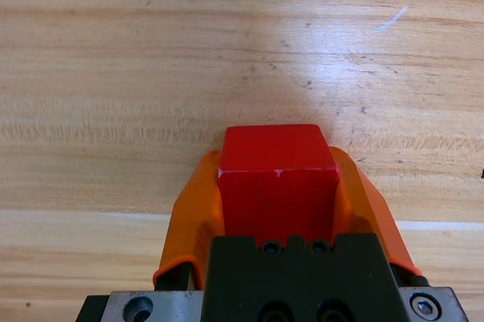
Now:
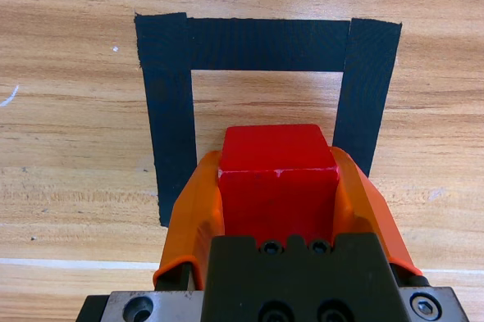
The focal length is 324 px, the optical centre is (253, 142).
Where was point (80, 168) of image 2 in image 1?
[427, 108]
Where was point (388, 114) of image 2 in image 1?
out of view
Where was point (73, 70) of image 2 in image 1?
out of view
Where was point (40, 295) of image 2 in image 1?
hidden
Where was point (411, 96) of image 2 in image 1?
out of view
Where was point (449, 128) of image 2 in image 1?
out of view
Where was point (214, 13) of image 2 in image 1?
out of view
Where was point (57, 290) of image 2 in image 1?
hidden
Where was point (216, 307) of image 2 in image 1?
on the gripper
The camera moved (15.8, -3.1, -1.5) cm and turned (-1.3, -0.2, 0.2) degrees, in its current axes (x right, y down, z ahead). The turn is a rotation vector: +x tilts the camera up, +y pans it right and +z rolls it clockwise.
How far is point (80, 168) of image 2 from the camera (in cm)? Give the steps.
In image 1: (427, 108)
Lens distortion: small
Corrected for the turn = (427, 108) rotated by (1.3, 0.2, -0.2) degrees = (429, 100)
Shift in x = 429 - 80 = 349 px
Pixels from centre = 429 - 253 = 176 px
Depth = (focal length * move right - pixels from centre * move ahead) / shift = (324 * 15.8 - 176 * (-1.5)) / 349 = (5119.2 - (-264)) / 349 = 5383.2 / 349 = 15.4 cm
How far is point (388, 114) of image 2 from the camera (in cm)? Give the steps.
In image 1: out of view, so can't triangulate
Depth ~ 14.0 cm
